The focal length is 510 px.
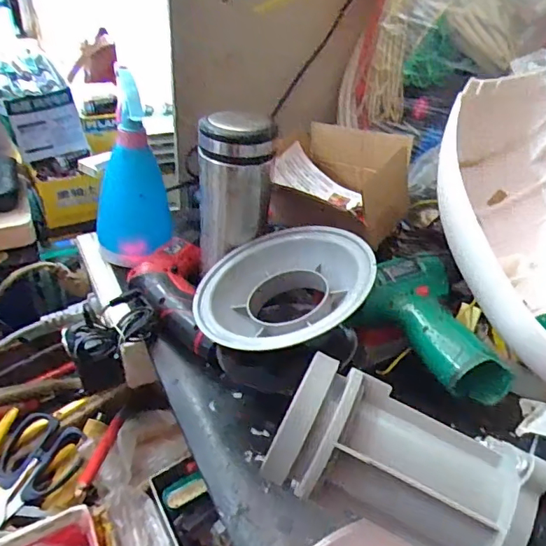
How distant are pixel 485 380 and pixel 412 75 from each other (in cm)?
40.2

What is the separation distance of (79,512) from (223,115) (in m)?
0.38

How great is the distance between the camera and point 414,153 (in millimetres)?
673

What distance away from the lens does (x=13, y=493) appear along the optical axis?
1.662 feet

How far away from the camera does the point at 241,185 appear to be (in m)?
0.47

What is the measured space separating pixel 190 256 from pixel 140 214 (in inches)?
3.01

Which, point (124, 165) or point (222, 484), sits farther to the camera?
point (124, 165)

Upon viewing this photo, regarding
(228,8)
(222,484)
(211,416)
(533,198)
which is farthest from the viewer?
(228,8)

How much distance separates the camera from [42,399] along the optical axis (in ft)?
2.03

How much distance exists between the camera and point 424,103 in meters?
0.66

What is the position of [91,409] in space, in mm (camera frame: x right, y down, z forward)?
(-209, 156, 589)

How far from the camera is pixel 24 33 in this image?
239.0cm

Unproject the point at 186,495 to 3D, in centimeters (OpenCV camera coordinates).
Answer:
(-7.7, 19.7, 45.5)

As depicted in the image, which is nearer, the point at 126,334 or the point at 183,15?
the point at 126,334

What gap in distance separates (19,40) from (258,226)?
7.832ft

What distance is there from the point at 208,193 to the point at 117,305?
0.15 meters

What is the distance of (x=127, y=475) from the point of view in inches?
19.88

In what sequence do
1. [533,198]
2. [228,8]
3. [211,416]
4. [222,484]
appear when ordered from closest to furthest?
1. [222,484]
2. [211,416]
3. [533,198]
4. [228,8]

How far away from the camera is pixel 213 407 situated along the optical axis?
44.5 centimetres

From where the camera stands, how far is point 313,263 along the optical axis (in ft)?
1.55

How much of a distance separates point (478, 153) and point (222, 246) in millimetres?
278

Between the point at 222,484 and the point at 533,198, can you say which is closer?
the point at 222,484

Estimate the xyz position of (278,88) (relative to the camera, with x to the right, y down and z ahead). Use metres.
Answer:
(0.008, -0.244, 0.678)
